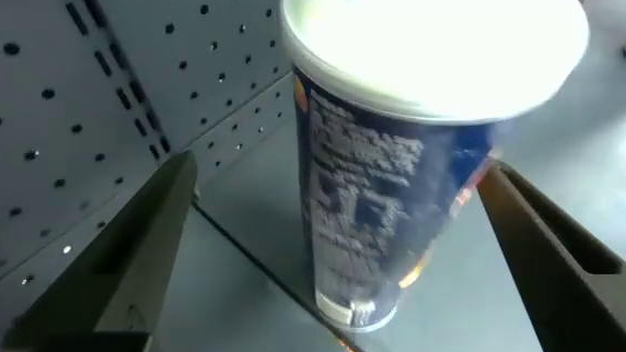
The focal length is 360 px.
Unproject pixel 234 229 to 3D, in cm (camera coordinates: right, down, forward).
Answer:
(-6.2, 4.3, 28.6)

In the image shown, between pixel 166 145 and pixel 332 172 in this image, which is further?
pixel 166 145

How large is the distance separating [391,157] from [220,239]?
21.5 cm

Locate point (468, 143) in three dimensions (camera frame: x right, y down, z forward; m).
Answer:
(0.040, -0.008, 0.094)

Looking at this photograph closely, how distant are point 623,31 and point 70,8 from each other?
560 millimetres

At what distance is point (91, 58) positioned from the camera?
0.20 meters

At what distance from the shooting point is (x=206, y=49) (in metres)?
0.25

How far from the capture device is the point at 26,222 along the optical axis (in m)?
0.21

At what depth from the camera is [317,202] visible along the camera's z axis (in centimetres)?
13.3

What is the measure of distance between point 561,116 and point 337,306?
0.992ft

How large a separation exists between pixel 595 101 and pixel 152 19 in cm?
40.9

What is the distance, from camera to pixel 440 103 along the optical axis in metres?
0.08

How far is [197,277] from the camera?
0.870 feet

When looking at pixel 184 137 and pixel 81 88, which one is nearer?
pixel 81 88

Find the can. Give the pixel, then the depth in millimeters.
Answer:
(398, 197), 112 millimeters

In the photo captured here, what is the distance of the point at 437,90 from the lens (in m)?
0.08

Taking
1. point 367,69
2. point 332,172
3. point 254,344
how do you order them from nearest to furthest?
point 367,69 < point 332,172 < point 254,344

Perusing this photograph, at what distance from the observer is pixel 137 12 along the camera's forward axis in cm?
20.1
